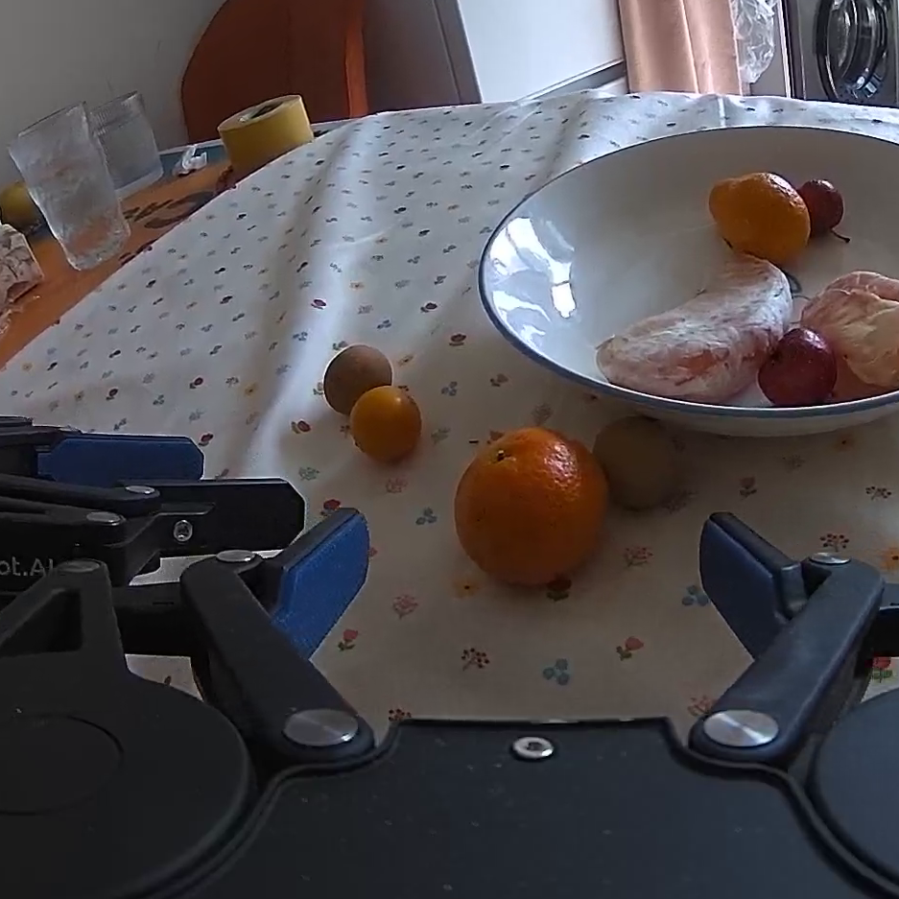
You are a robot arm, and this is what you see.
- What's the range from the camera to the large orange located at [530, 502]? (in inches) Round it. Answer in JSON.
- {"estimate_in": 7}
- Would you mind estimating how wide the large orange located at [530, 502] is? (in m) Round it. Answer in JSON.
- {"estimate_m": 0.04}
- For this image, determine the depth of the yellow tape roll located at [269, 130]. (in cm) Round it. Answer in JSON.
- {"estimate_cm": 56}
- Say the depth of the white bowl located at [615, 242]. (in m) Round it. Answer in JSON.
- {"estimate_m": 0.31}
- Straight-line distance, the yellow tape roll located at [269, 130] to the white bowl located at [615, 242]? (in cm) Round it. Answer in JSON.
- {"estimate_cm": 38}
